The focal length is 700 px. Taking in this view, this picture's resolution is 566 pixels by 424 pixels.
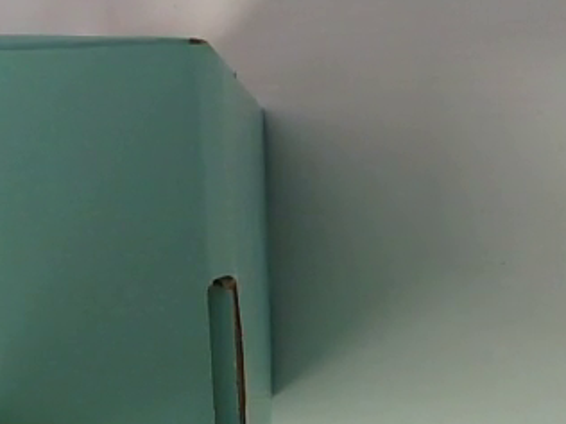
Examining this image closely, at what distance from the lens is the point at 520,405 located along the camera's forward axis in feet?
0.510

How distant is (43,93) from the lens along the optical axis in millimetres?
97

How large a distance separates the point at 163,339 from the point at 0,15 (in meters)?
0.530

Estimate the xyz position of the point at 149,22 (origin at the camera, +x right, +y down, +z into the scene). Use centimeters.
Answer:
(-5.9, -8.4, 30.6)

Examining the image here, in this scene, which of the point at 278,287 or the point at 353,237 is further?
the point at 278,287

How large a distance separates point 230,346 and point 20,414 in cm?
3.0

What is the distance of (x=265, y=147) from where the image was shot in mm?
234

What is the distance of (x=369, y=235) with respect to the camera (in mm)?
193

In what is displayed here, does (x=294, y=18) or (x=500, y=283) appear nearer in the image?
(x=500, y=283)

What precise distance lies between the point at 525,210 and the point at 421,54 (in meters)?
0.047

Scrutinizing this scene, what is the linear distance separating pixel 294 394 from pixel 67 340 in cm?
14.3

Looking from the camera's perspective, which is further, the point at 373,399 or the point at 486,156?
the point at 373,399

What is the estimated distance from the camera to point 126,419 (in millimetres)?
100

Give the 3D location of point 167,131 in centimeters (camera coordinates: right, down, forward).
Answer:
(-1.6, -1.1, 9.8)

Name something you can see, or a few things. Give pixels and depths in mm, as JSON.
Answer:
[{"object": "box", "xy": [56, 256], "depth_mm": 99}]

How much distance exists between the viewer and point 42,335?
0.099 meters

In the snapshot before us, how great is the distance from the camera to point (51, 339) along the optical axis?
0.326 ft

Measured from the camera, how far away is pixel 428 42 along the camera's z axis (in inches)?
6.57
